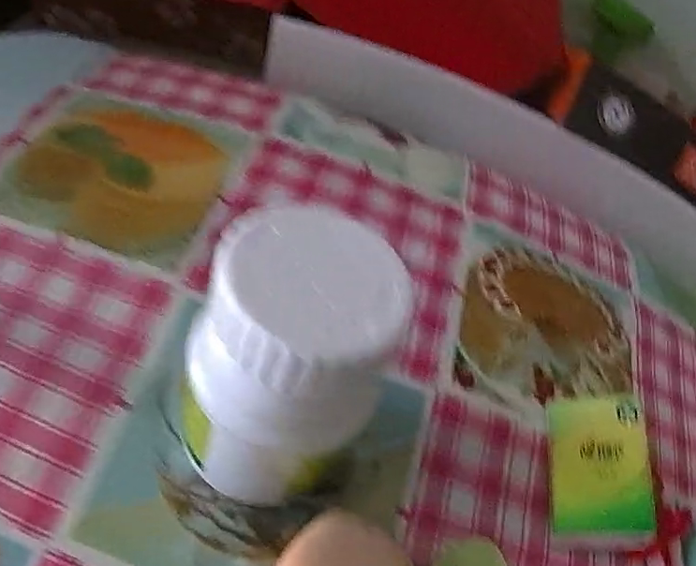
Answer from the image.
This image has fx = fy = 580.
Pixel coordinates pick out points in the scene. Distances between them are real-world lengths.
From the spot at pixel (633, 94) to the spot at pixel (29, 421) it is 0.422 m.
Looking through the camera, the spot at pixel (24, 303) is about 0.218 m away.
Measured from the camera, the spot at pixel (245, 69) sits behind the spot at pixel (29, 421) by 0.348 m.
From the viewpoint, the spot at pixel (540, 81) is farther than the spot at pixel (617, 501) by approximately 0.180 m.
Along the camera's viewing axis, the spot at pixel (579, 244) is 0.352 m out.
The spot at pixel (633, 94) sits 0.368 m from the camera.
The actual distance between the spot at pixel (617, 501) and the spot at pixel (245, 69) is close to 0.484 m.
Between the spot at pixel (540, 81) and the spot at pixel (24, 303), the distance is 0.363 m.
